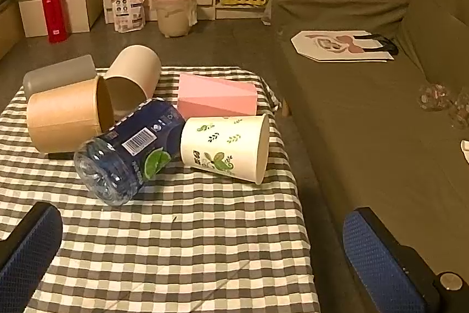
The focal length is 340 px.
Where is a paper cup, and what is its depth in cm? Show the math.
Location: (230, 147)
Edges: (222, 176), (226, 117)
Size in the image = sqrt((226 - 222)^2 + (176 - 117)^2) = 59 px
True size ≈ 5.8 cm
Distance from the camera = focal length * true size / size in the image = 340 * 5.8 / 59 = 33.4 cm
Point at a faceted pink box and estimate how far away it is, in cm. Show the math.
Location: (216, 94)
Edges: (178, 96), (256, 96)
Size in the image = 256 - 178 = 78 px
True size ≈ 9.4 cm
Distance from the camera = focal length * true size / size in the image = 340 * 9.4 / 78 = 41.0 cm
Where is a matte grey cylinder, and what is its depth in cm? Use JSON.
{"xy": [57, 72], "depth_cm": 41.6}
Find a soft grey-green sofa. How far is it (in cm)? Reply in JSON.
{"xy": [452, 124], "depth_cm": 73.3}
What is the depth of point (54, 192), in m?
0.328
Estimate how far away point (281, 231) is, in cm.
29.6
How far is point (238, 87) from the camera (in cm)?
40.9
